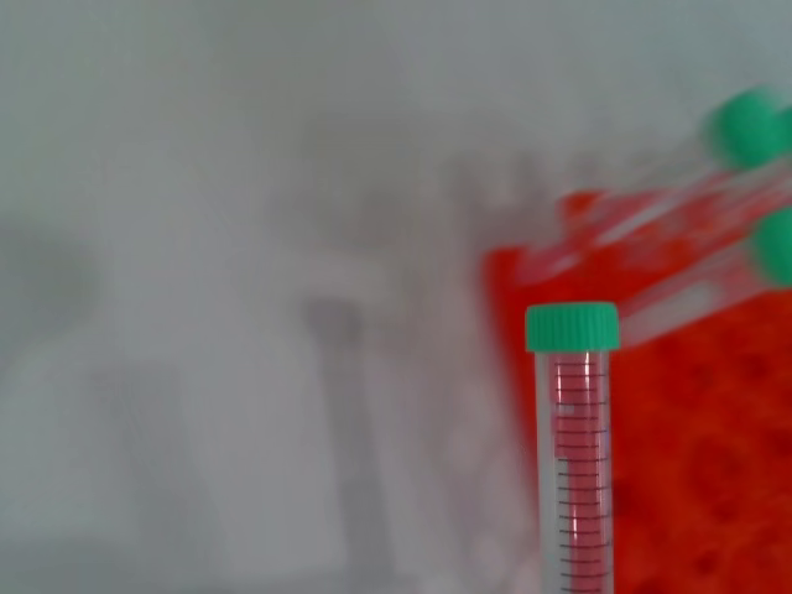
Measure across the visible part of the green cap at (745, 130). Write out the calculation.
Physical span ≈ 2.3 cm
Edge pixels: (732, 98), (761, 165)
Span in pixels = √((761 - 732)² + (165 - 98)²) = 73 px
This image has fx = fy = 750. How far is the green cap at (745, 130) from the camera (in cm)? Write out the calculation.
Depth = focal length × physical span / span in pixels = 750 × 2.3 / 73 = 23.6 cm
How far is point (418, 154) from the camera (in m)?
0.321
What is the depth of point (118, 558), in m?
0.211
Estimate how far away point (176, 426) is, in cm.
23.1
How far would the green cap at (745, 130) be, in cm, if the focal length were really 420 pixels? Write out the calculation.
Depth = focal length × physical span / span in pixels = 420 × 2.3 / 73 = 13.2 cm
